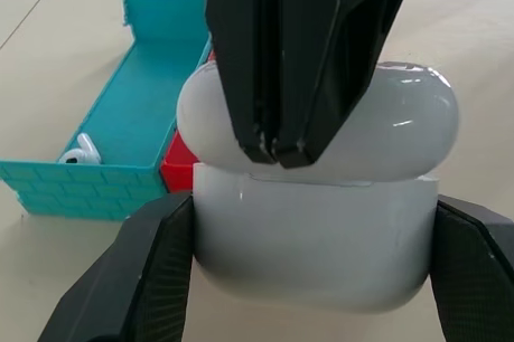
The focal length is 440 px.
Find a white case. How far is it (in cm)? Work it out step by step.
Position in the image: (314, 245)
Opposite edges: (193, 187), (437, 187)
Size in pixels = 437 - 193 = 244 px
Actual size: about 5.0 cm
Distance from the camera = focal length * actual size / size in pixels = 440 * 5.0 / 244 = 9.0 cm
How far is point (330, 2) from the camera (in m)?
0.06
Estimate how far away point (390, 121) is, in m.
0.08
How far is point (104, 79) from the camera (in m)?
0.36
